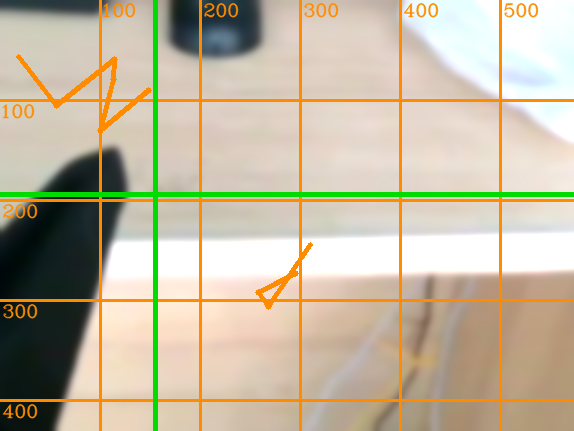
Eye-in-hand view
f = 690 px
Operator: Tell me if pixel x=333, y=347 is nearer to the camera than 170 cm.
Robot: yes
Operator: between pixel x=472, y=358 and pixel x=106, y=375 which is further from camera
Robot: pixel x=106, y=375
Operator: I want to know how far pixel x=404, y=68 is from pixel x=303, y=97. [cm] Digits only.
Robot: 6.6
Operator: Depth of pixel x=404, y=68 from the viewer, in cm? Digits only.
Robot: 37.0
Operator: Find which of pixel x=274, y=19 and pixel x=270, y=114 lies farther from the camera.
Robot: pixel x=274, y=19
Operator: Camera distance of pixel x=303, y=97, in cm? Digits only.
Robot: 34.2
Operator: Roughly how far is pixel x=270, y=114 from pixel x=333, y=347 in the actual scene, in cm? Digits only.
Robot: 72.4
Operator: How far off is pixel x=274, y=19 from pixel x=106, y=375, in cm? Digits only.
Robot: 74.6
